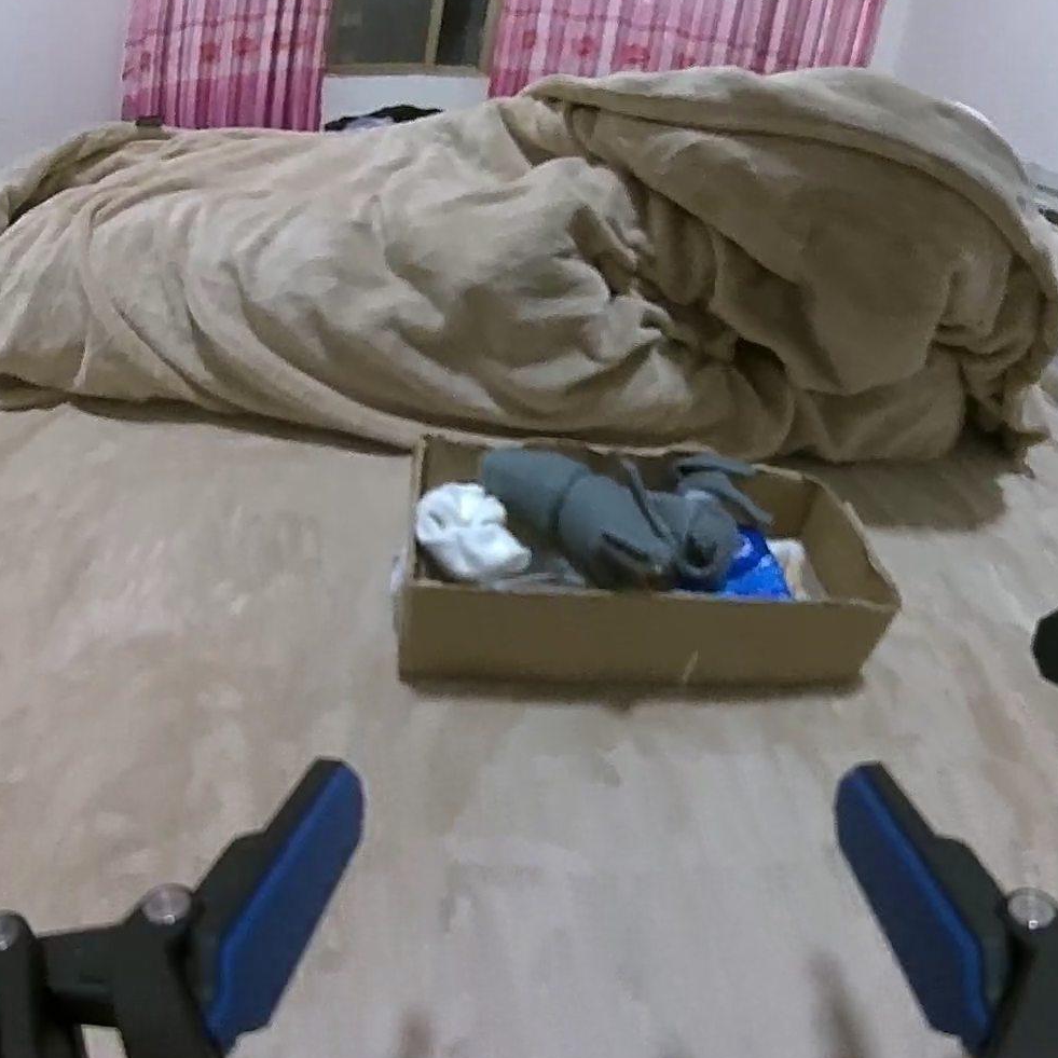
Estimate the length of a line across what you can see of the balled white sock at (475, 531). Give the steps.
Actual size ~ 4.2 cm
Edges: (429, 559), (505, 514)
Size in pixels = sqrt((505 - 429)**2 + (559 - 514)**2) = 88 px
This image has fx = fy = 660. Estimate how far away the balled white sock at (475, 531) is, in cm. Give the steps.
Distance from the camera = focal length * actual size / size in pixels = 660 * 4.2 / 88 = 31.5 cm
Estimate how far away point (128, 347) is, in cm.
40.7
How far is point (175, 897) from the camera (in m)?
0.07
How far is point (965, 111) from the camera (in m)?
0.30
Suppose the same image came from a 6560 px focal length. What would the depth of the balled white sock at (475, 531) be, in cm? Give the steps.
Distance from the camera = focal length * actual size / size in pixels = 6560 * 4.2 / 88 = 313.1 cm
